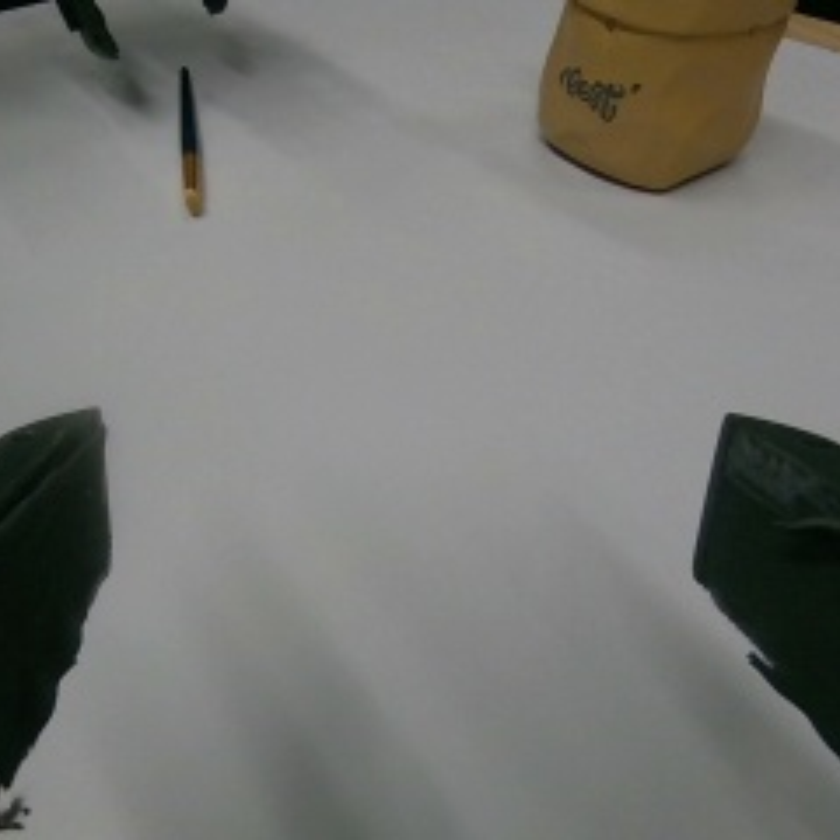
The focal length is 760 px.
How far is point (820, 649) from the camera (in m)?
0.076
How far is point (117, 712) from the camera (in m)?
0.163
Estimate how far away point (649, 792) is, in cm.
14.4
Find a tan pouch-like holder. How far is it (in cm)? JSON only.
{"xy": [656, 61], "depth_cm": 26.3}
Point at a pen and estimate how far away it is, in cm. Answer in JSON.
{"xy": [187, 92], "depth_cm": 38.2}
